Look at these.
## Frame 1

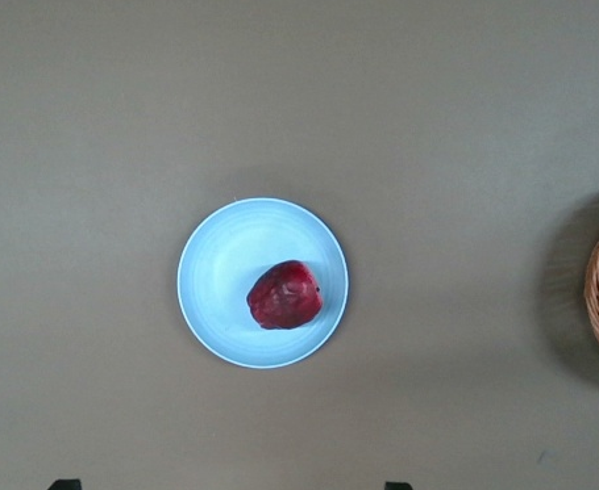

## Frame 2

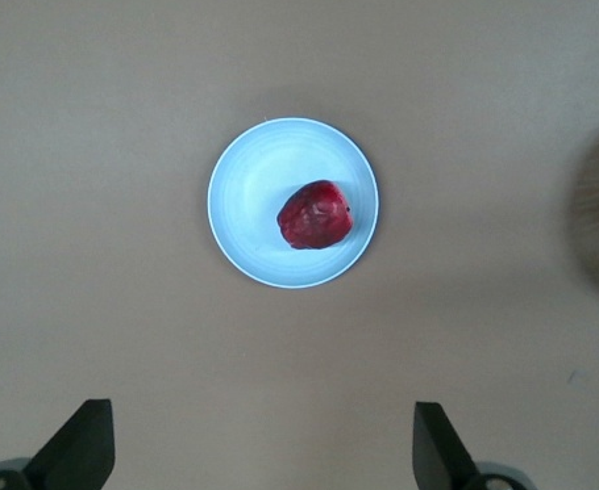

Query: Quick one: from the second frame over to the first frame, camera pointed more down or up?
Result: Up.
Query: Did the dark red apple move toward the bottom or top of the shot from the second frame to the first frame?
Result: Bottom.
